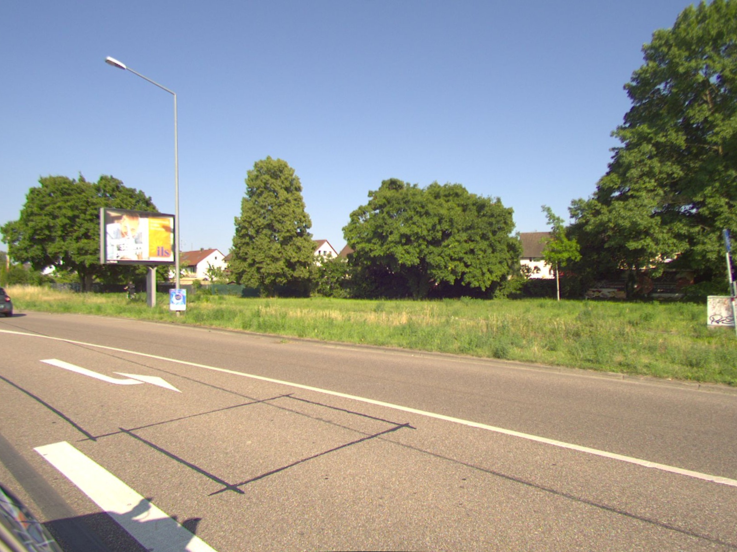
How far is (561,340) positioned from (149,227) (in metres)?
22.9

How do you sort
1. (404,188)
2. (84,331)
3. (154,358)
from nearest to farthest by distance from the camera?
(154,358)
(84,331)
(404,188)

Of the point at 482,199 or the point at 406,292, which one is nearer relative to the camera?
the point at 482,199

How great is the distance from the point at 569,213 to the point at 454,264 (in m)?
9.26

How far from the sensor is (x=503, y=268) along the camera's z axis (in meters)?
37.4

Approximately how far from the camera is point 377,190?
42.8m

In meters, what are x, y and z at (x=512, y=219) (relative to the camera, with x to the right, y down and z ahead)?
(12.71, -4.88, 40.39)

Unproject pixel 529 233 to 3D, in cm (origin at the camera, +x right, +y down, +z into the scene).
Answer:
(2775, -708, 7878)

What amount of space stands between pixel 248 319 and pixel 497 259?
24.2 meters

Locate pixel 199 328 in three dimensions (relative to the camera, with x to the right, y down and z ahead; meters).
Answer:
(-5.99, 1.81, 16.35)

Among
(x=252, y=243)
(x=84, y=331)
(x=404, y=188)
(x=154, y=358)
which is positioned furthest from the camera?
(x=252, y=243)

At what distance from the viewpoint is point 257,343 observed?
12754mm

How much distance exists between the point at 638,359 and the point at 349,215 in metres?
37.6

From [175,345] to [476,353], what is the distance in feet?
25.4

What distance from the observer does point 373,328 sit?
41.9 ft

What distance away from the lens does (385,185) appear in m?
43.7

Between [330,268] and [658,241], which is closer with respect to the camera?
[658,241]

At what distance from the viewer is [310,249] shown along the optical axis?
49047 millimetres

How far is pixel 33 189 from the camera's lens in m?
53.4

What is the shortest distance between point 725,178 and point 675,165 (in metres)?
5.36

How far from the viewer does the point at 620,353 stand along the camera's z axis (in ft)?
29.8

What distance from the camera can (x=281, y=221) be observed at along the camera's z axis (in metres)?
47.6

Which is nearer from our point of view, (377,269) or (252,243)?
(377,269)
